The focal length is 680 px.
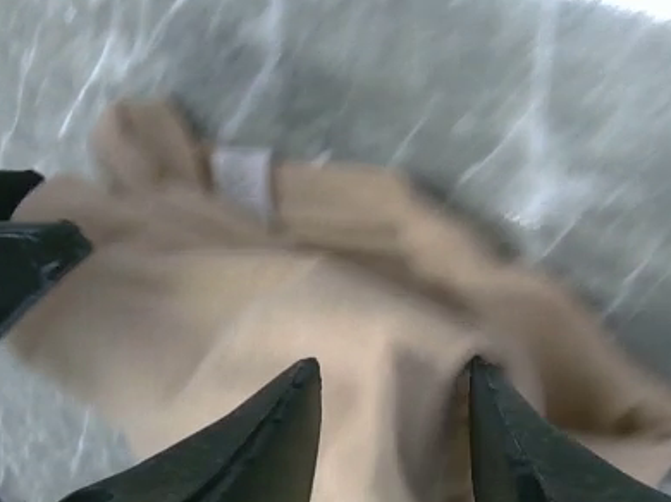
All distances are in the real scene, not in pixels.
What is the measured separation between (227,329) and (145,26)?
0.17m

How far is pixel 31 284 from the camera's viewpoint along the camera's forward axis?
0.741ft

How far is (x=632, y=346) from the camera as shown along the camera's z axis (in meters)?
0.18

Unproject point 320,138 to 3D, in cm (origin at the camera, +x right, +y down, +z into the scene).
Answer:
(-0.5, -4.0, 24.6)

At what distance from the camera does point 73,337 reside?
8.90 inches

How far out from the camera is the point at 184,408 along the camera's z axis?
0.690 feet

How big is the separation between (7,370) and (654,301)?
494 millimetres

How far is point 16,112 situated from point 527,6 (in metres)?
0.33

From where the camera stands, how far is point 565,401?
0.18 meters

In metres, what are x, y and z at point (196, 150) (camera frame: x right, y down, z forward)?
(-0.056, -0.041, 0.288)

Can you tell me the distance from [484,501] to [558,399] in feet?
0.26

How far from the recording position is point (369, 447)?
6.62 inches

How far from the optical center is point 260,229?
0.870 feet

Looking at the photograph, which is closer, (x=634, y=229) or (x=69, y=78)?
(x=634, y=229)

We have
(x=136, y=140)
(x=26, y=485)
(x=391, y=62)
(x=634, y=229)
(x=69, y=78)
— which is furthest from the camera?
(x=26, y=485)

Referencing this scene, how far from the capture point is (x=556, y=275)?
0.628 ft

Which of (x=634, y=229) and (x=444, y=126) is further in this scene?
(x=444, y=126)

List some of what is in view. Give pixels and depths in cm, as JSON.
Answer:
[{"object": "cloth", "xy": [394, 372], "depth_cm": 16.1}]
